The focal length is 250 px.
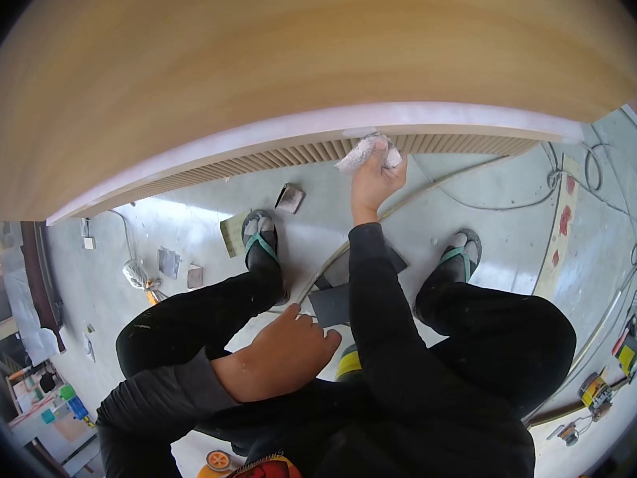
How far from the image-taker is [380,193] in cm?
38.3

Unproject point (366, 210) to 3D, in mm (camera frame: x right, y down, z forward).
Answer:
(78, -47, 398)

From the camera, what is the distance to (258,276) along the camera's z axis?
610 millimetres

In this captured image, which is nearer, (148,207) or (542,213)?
(542,213)

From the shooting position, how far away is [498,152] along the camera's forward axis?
49.2 cm

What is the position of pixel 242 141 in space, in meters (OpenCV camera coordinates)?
(-0.121, -0.153, 0.353)

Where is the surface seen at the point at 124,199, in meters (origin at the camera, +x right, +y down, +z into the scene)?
(-0.780, -0.156, 0.753)

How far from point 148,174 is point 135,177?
50 millimetres

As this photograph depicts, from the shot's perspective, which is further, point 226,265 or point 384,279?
point 226,265

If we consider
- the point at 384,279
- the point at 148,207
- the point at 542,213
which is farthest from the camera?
the point at 148,207

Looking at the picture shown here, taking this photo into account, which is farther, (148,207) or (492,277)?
(148,207)

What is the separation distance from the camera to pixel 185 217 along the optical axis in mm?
729

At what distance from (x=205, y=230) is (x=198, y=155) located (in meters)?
0.383

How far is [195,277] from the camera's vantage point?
2.385 ft

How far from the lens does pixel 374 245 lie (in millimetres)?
385

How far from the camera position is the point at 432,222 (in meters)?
0.589

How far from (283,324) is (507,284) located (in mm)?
665

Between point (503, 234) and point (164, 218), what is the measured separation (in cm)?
108.0

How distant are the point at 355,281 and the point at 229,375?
0.245 m

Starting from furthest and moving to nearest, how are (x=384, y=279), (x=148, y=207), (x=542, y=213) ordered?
(x=148, y=207), (x=542, y=213), (x=384, y=279)

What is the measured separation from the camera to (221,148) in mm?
363

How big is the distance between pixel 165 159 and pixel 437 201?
62.9 cm

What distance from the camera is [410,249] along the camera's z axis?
2.001 feet
